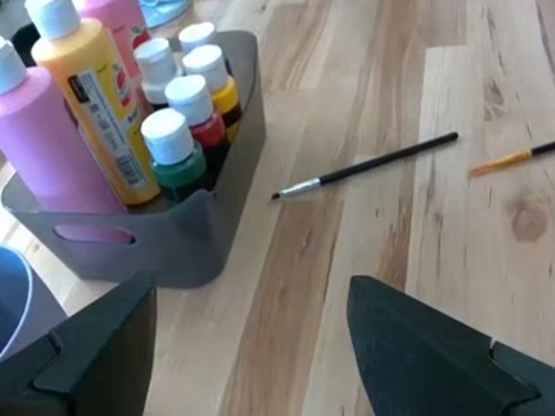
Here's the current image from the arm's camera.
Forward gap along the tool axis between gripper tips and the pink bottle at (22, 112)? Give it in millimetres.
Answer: 179
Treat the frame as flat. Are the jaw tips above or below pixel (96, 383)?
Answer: above
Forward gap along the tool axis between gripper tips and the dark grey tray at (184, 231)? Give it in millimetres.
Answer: 170
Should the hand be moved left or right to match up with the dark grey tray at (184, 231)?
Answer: left
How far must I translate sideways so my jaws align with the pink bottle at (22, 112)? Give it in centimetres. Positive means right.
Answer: -11.2
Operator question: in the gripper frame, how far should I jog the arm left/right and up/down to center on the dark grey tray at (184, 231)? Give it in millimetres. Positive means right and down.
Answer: (-24, 50)
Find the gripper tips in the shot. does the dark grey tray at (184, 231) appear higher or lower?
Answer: higher
